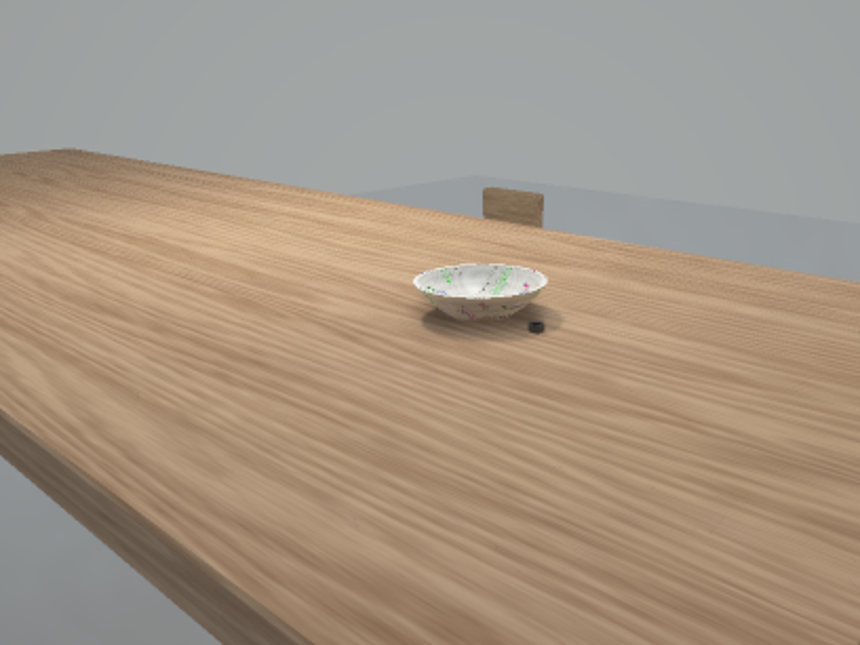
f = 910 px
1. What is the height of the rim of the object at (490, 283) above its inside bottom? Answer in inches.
0.7 inches
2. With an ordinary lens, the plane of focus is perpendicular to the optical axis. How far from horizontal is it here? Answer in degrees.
73 degrees
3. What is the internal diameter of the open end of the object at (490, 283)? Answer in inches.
3.4 inches
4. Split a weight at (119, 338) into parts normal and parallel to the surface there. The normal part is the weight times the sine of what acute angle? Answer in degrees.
90 degrees
